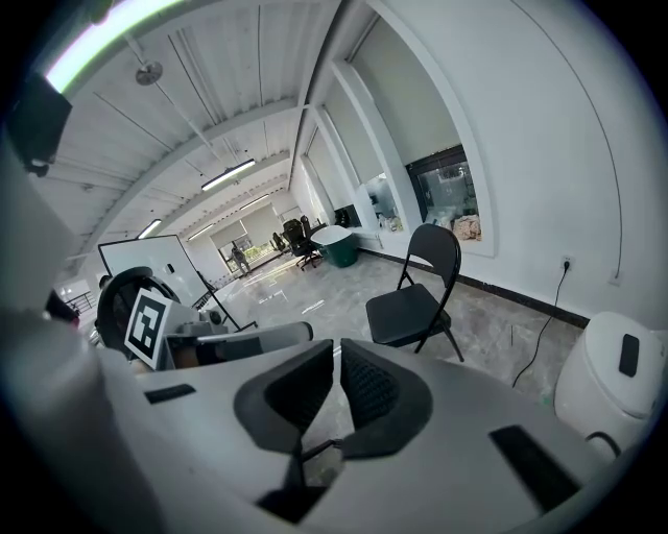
How far is the chair located at (412, 308) from me, looking through this camera (metres)?
0.80 metres
Which one is more in the foreground, the spot at pixel (319, 325) or the spot at pixel (190, 237)?
The spot at pixel (319, 325)
Please report the distance between the lens and the spot at pixel (225, 239). Use metres.
4.45 metres
Camera-to-spot at pixel (232, 162) range (metres)?
2.75 metres
